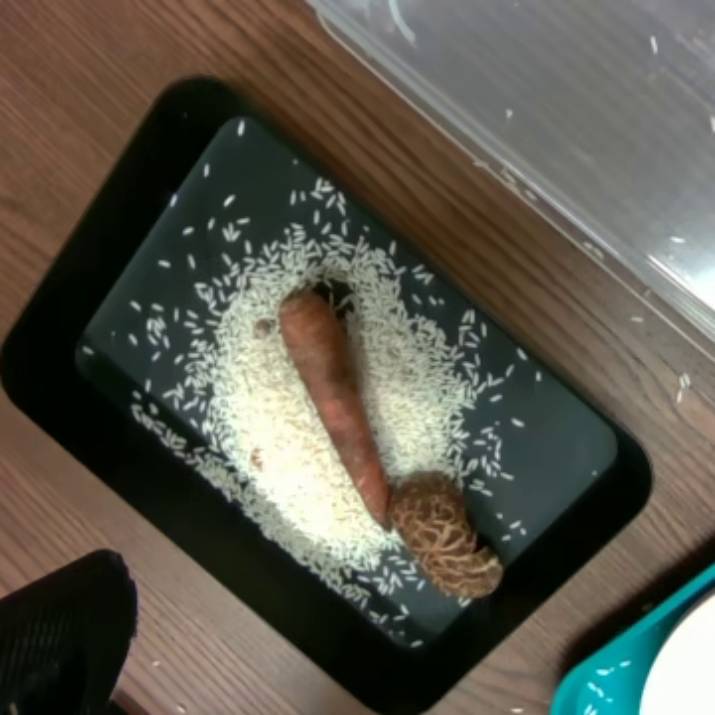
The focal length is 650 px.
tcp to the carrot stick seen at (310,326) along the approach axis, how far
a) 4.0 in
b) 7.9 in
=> b
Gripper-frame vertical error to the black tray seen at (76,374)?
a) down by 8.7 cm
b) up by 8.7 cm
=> a
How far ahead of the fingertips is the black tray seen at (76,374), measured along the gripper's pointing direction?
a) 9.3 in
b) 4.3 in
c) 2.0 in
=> a
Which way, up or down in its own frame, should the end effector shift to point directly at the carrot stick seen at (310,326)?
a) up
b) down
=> b
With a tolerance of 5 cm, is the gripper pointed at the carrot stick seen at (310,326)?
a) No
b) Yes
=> a
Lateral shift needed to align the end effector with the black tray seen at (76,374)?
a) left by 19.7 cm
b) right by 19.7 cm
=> a
